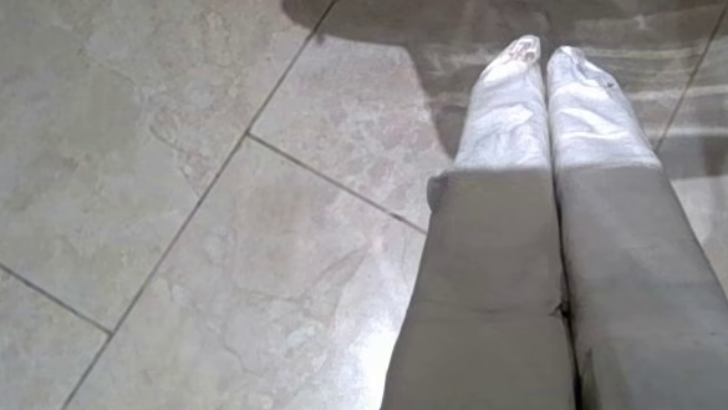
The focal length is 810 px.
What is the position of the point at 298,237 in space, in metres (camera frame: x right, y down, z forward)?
(-0.056, 0.028, 0.744)

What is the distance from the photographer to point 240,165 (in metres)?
0.77

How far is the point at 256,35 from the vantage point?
794 mm

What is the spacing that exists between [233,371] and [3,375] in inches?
7.69

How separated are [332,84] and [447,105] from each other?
11.1 cm

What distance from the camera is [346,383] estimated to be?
71.0cm

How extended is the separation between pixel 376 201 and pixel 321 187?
5.2 centimetres

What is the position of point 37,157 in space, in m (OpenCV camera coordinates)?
(-0.297, -0.046, 0.787)

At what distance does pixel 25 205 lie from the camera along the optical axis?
777 millimetres

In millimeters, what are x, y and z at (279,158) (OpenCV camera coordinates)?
(-75, -44, 763)

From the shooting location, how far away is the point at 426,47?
773 millimetres

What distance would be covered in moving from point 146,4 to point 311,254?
304 mm

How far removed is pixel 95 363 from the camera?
738 mm

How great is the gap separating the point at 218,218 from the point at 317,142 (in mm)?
112

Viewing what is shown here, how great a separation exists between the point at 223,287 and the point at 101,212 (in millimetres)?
134

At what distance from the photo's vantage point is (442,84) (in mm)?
763

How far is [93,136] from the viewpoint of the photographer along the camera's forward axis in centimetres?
78.6

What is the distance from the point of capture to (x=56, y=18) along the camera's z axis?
2.688 feet
